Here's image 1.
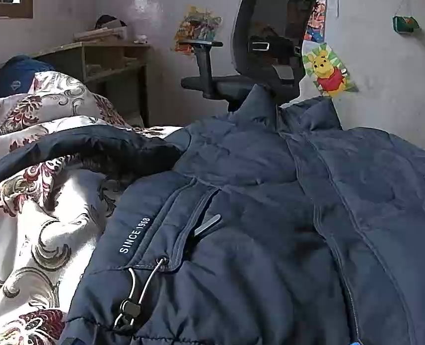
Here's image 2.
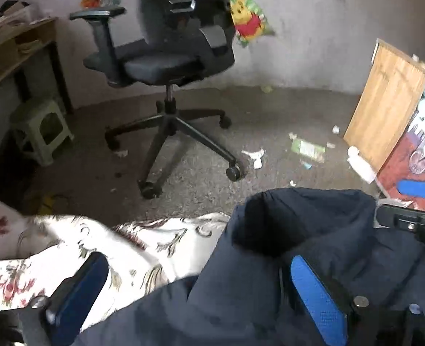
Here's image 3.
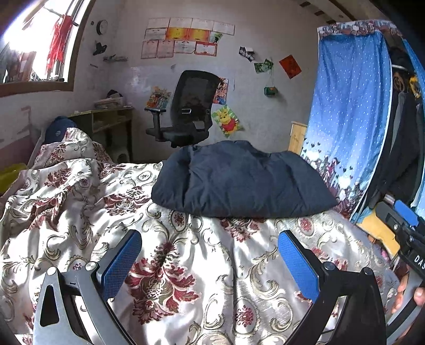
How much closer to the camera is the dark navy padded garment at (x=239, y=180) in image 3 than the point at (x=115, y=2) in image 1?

146.4 centimetres.

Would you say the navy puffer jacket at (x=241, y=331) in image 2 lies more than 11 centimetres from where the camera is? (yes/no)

Yes.

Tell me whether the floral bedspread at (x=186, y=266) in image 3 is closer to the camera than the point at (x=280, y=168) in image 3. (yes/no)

Yes.

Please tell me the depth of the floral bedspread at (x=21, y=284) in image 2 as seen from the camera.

19.3 centimetres.

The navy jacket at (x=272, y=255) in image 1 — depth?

21.2 centimetres.

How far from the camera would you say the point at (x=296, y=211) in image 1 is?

35.1 centimetres.

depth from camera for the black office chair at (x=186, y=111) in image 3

114.2 centimetres.

